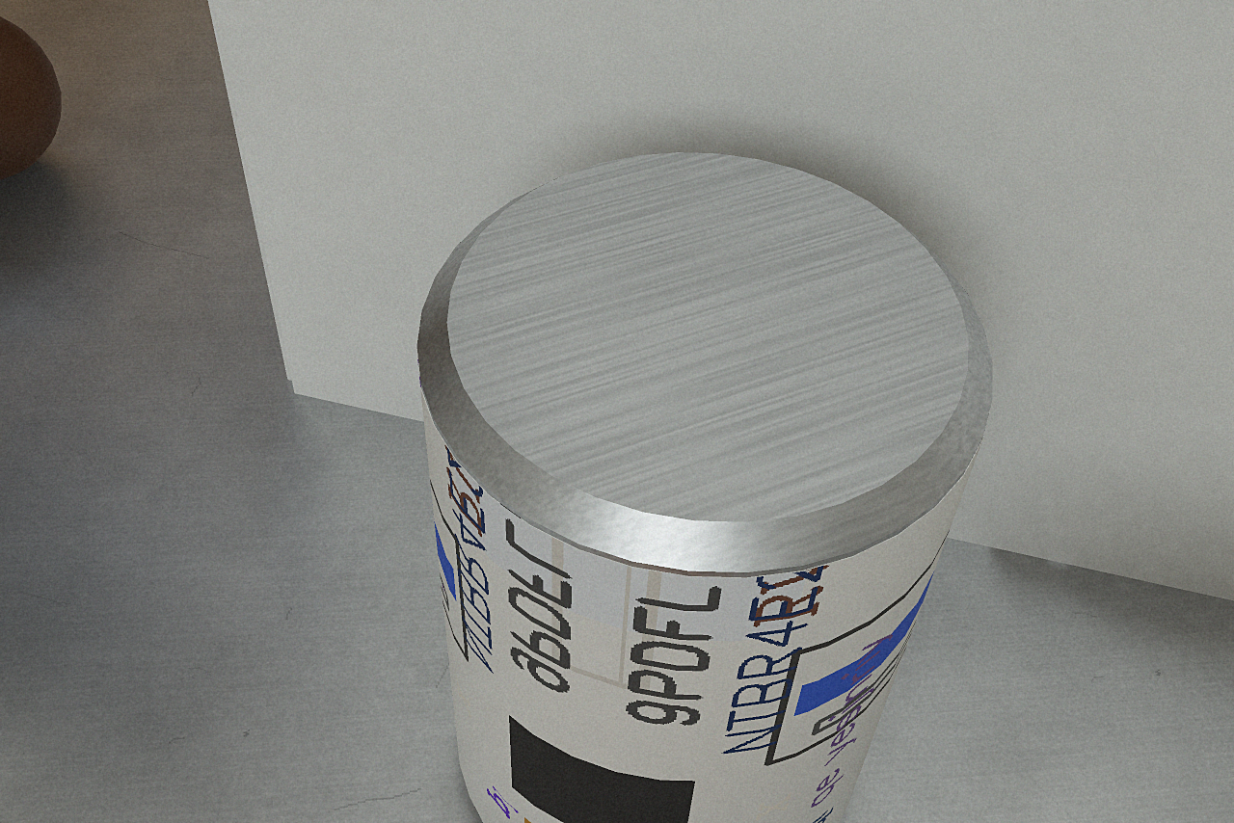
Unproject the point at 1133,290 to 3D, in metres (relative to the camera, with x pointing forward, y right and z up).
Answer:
(0.230, 0.087, 0.020)

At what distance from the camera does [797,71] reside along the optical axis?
21.5 cm

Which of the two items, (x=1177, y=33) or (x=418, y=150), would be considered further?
(x=418, y=150)

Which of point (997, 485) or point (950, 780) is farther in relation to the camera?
point (997, 485)

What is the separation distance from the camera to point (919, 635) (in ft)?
0.89

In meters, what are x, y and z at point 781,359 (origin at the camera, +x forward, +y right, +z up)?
(0.169, 0.020, 0.006)

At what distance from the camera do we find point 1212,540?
0.884 feet

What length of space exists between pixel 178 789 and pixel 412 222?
0.11m

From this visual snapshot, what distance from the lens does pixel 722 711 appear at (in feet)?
0.58

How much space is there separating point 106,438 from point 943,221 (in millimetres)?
184

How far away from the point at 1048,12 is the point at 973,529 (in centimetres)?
12.1

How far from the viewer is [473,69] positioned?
231 millimetres

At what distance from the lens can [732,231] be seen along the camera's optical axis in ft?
0.60

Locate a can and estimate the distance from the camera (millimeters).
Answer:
[688, 486], 155 millimeters

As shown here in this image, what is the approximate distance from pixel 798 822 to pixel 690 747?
0.132ft

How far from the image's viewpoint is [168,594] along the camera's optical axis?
0.893ft

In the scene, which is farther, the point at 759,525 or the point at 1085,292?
the point at 1085,292

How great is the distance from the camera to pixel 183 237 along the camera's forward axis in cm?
34.2
